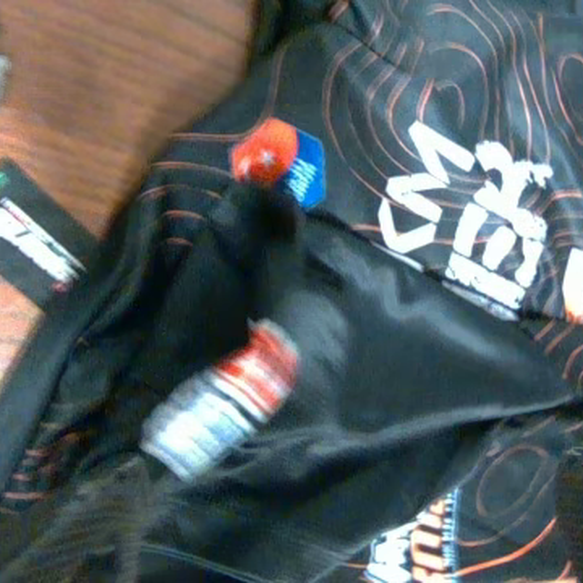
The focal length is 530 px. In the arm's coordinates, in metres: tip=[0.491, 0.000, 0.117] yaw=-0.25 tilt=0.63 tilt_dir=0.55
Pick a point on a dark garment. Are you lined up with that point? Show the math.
Dark garment: pixel (562, 161)
Spot straight below the gripper: (238, 396)
Error right in the image: about 0.178 m
Error up in the image: about 0.100 m
Image right, in the arm's axes = (cos(yaw), sin(yaw)) = (cos(-0.25), sin(-0.25)) = (0.969, -0.247)
Image up, in the arm's axes = (-sin(yaw), cos(yaw)) = (0.247, 0.969)
Move = error right * image right + error up * image up = 0.178 * (0.969, -0.247) + 0.100 * (0.247, 0.969) = (0.197, 0.053) m
Target = tip + move = (0.491, 0.000) + (0.197, 0.053) = (0.688, 0.053) m
Length of the move = sqrt(0.197^2 + 0.053^2) = 0.204 m
Lined up (within 0.02 m)? 0.204 >= 0.02, so no
